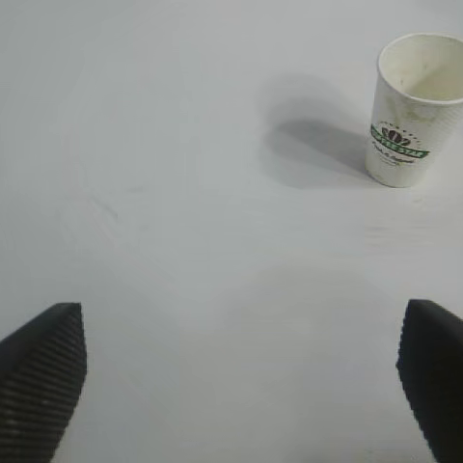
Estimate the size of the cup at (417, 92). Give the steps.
Real span ≈ 12.7 cm
Endpoints: (367, 165), (455, 38)
Span in the image = √((455 − 367)² + (165 − 38)²) = 155 px
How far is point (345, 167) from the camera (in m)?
0.48
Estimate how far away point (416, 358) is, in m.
0.11
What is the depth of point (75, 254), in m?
0.42
